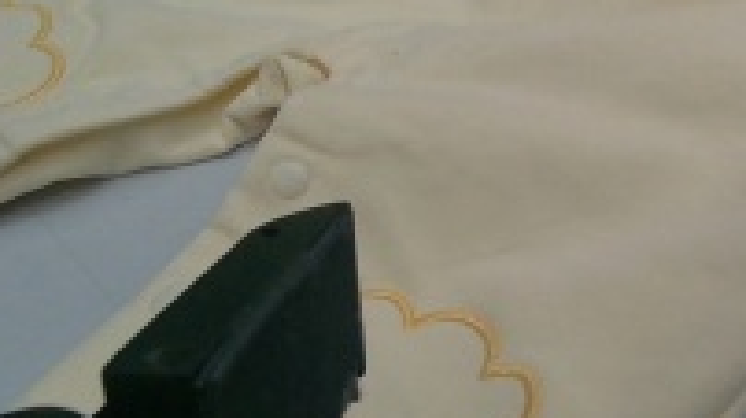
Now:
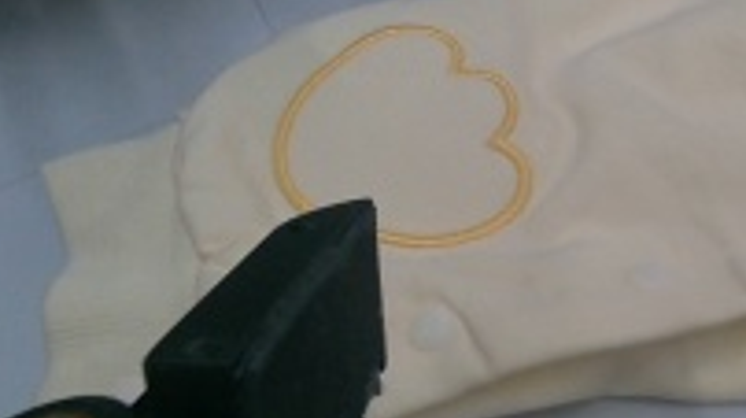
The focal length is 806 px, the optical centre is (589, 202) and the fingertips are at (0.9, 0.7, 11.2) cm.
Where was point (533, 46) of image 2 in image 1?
out of view
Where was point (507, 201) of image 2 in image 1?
[47, 76]
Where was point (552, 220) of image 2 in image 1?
[77, 80]
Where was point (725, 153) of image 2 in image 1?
[200, 22]
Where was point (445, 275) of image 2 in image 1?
out of view
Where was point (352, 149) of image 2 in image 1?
out of view
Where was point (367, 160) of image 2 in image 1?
out of view
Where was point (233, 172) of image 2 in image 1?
out of view
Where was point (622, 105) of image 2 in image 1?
[131, 8]
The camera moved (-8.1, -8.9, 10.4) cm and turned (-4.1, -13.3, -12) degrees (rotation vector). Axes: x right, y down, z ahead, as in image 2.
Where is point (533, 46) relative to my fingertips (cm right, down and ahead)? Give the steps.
In image 1: out of view, so can't triangulate
Depth ≈ 21.4 cm
Right of the camera = (x − centre x) × depth / focal length = (533 − 589) × 21.4 / 806 = -1.5 cm
Down from the camera = (y − centre y) × depth / focal length = (46 − 202) × 21.4 / 806 = -4.1 cm
Offset = (right, down, depth) − fingertips = (-1.5, -4.1, 21.4) − (0.9, 0.7, 11.2) = (-2.4, -4.8, 10.2) cm
Would the fingertips close on that exact spot? no
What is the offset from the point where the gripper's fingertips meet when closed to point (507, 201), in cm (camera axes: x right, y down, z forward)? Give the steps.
In image 1: (47, 76)
Lens distortion: small
Without the rotation = (47, 76) rotated by (4.1, 13.3, 12) degrees = (317, -48)
Parallax in y = -48 − 201 = -249 px
Pixels from centre = -48 − 202 = -250 px
Depth = (focal length × move down − pixels from centre × move ahead) / parallax = (806 × (-8.9) − (-250) × 10.4) / (-249) = (-7173.4 − (-2600)) / (-249) = -4573.4 / (-249) = 18.4 cm
Right of the camera = (x − centre x) × depth / focal length = (507 − 589) × 18.4 / 806 = -1.9 cm
Down from the camera = (y − centre y) × depth / focal length = (201 − 202) × 18.4 / 806 = 0.0 cm
Offset = (right, down, depth) − fingertips = (-1.9, 0.0, 18.4) − (0.9, 0.7, 11.2) = (-2.8, -0.7, 7.2) cm
Would the fingertips close on that exact spot? no
